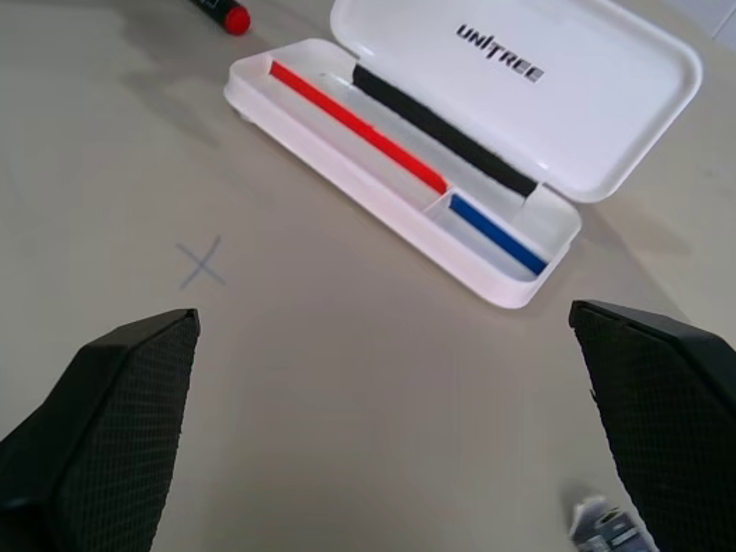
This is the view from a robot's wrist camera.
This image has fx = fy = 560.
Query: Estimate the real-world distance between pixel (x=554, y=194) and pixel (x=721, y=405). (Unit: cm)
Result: 27.2
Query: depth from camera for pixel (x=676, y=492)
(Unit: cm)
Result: 7.4
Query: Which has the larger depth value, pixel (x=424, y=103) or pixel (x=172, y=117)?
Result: pixel (x=424, y=103)
